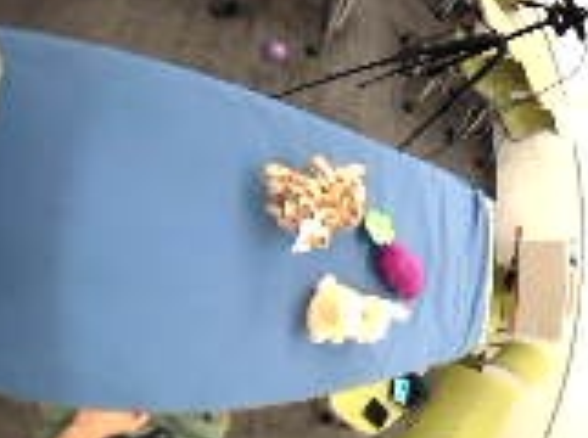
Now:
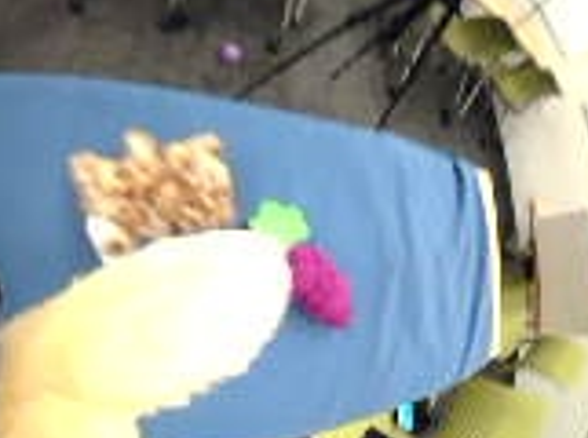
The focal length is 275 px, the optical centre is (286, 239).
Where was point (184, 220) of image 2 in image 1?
[342, 225]
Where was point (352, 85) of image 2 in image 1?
[377, 97]
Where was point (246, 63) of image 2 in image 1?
[289, 64]
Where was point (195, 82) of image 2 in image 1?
[240, 73]
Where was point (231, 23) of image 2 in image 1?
[278, 21]
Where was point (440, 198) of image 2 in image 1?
[463, 219]
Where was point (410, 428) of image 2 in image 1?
[404, 401]
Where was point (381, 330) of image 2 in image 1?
[420, 311]
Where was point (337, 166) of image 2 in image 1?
[408, 191]
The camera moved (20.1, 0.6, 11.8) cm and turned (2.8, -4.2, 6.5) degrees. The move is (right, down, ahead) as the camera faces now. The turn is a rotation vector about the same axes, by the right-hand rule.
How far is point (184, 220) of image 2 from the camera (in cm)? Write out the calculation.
Same point in image 1: (342, 225)
Lens distortion: small
Without the rotation = (342, 225) rotated by (-2.8, 4.2, -6.5) degrees = (362, 231)
Disparity in x = 362 − 184 = 178 px
Pixels from centre = 362 − 286 = 76 px
Depth = (focal length × move right − pixels from centre × move ahead) / disparity = (275 × 20.1 − 76 × 11.8) / 178 = (5527.5 − 896.8) / 178 = 4630.7 / 178 = 26.0 cm
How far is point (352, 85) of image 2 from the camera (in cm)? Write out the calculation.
Same point in image 1: (377, 97)
Lens distortion: too large to triangulate
Depth by eye ≈ 146.1 cm
